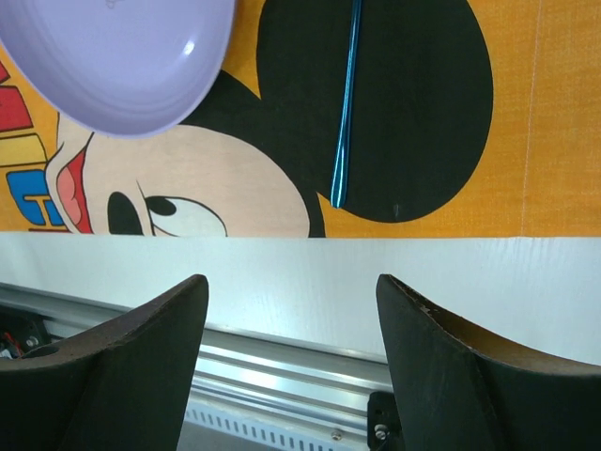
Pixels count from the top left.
point (488,109) camera range = 20.2 centimetres
nearest to cam (point (86,142)|point (560,78)) = Point (560,78)
dist point (488,109) to point (538,50) = 3.4 centimetres
real distance point (387,413) to point (86,142) = 34.8 centimetres
point (387,413) distance to camera = 31.8 centimetres
point (560,78) to point (232,185) dist = 21.1 centimetres
point (232,185) distance from viewpoint = 27.9 centimetres
camera-nearest of point (538,50) and point (377,247) = Point (538,50)
